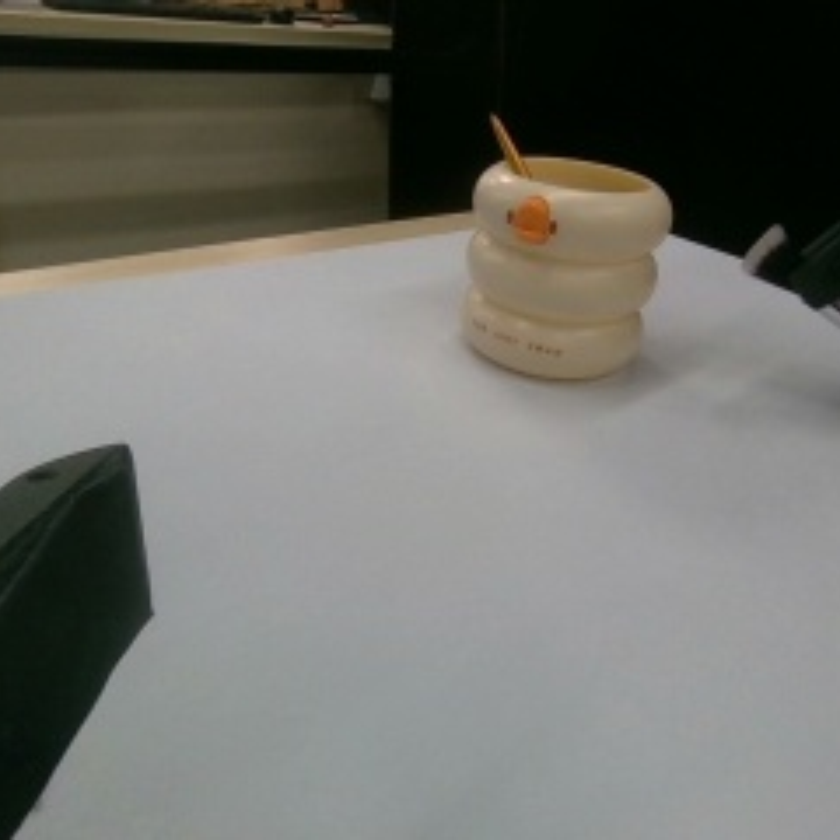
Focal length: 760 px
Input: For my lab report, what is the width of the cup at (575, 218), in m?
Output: ~0.099m
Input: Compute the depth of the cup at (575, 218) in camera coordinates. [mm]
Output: ~354mm
